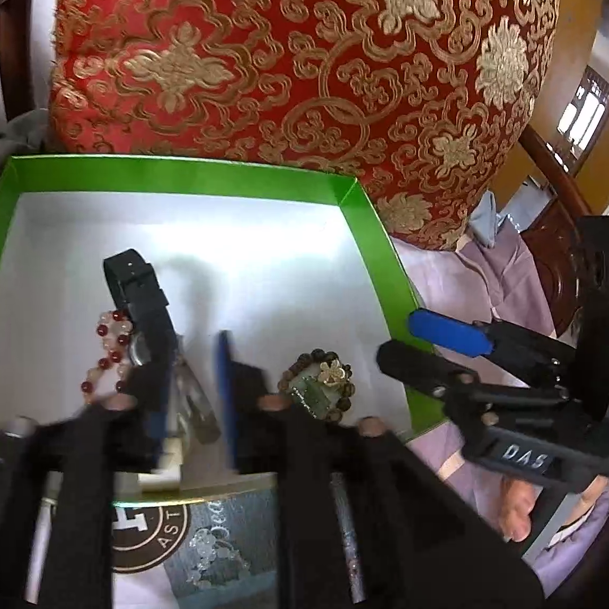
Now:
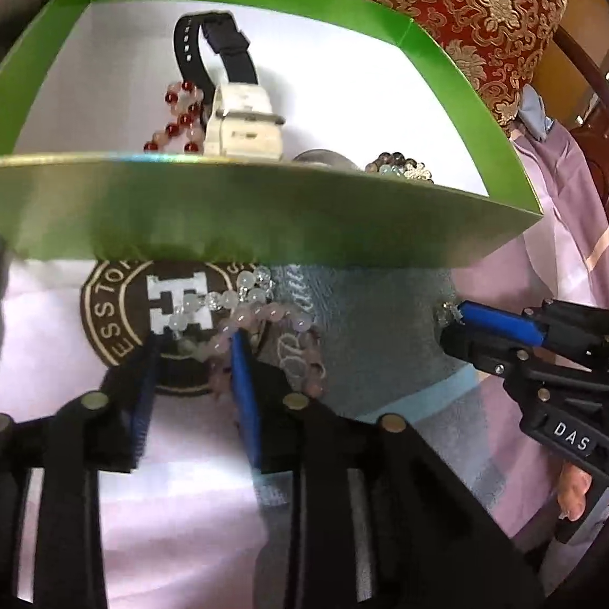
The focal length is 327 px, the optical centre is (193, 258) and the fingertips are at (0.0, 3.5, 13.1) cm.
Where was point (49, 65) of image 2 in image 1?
out of view
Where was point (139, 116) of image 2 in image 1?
[73, 348]
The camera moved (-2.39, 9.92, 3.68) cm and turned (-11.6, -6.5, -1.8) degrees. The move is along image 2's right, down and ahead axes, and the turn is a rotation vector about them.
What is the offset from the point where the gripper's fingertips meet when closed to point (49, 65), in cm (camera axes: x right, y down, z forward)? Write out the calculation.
Same point in image 1: out of view, so can't triangulate
Estimated depth: about 14.6 cm
Right of the camera: about -8.1 cm
Down from the camera: about -10.8 cm
Offset = (right, down, depth) - fingertips = (-8.1, -10.8, 14.6) - (0.0, 3.5, 13.1) = (-8.1, -14.3, 1.5) cm
Between the fingers? no
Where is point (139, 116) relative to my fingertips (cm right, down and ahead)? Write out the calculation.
Same point in image 1: (73, 348)
Lens distortion: too large to triangulate
Estimated depth: about 18.6 cm
Right of the camera: about -3.3 cm
Down from the camera: about -8.8 cm
Offset = (right, down, depth) - fingertips = (-3.3, -8.8, 18.6) - (0.0, 3.5, 13.1) = (-3.3, -12.3, 5.5) cm
Between the fingers? no
